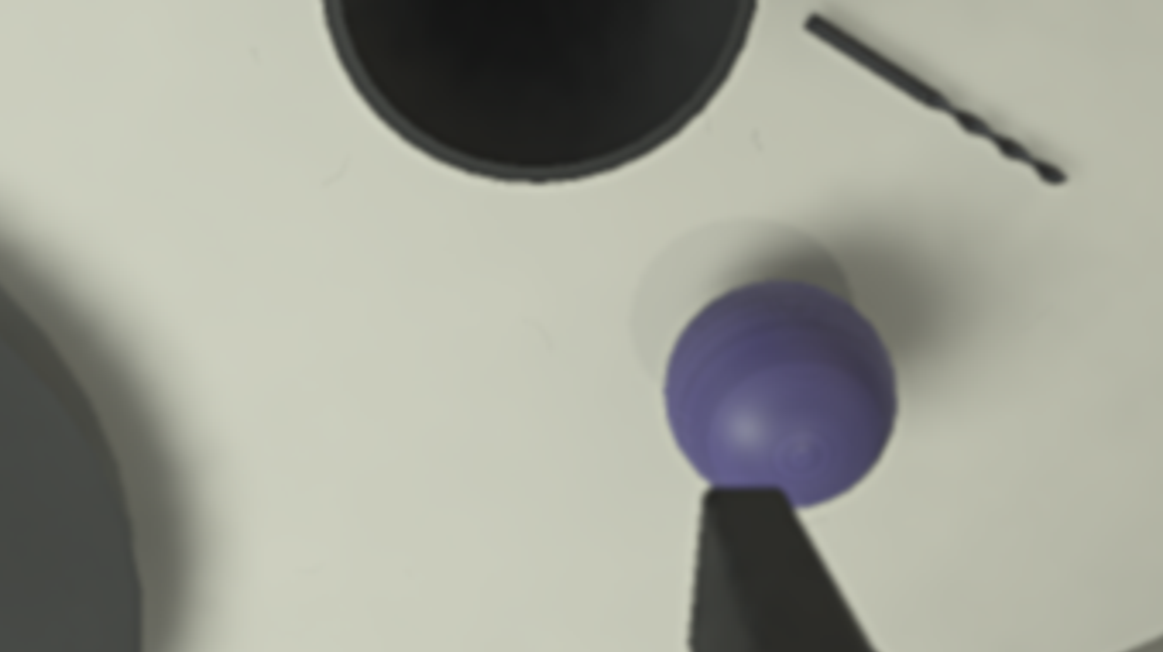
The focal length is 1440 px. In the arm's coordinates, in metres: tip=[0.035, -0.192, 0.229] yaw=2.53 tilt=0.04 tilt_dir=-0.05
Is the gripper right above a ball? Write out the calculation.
Ball: pixel (780, 392)
Where the gripper would land: (393, 53)
Error right in the image: about 0.080 m
Error up in the image: about -0.079 m
Image right, in the arm's axes = (cos(yaw), sin(yaw)) = (cos(2.53), sin(2.53)) = (-0.819, 0.574)
Image up, in the arm's axes = (-sin(yaw), cos(yaw)) = (-0.574, -0.819)
Move = error right * image right + error up * image up = 0.080 * (-0.819, 0.574) + (-0.079) * (-0.574, -0.819) = (-0.020, 0.111) m
New position = tip + move = (0.035, -0.192) + (-0.020, 0.111) = (0.015, -0.081) m
Distance to move = sqrt((-0.020)^2 + 0.111^2) = 0.113 m
Lined up (within 0.02 m)? 0.113 >= 0.02, so no
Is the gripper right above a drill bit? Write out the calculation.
Drill bit: pixel (924, 94)
Where the gripper would land: (393, 53)
Error right in the image: about 0.114 m
Error up in the image: about -0.026 m
Image right, in the arm's axes = (cos(yaw), sin(yaw)) = (cos(2.53), sin(2.53)) = (-0.819, 0.574)
Image up, in the arm's axes = (-sin(yaw), cos(yaw)) = (-0.574, -0.819)
Move = error right * image right + error up * image up = 0.114 * (-0.819, 0.574) + (-0.026) * (-0.574, -0.819) = (-0.078, 0.087) m
New position = tip + move = (0.035, -0.192) + (-0.078, 0.087) = (-0.043, -0.105) m
Distance to move = sqrt((-0.078)^2 + 0.087^2) = 0.117 m
Lined up (within 0.02 m)? 0.117 >= 0.02, so no
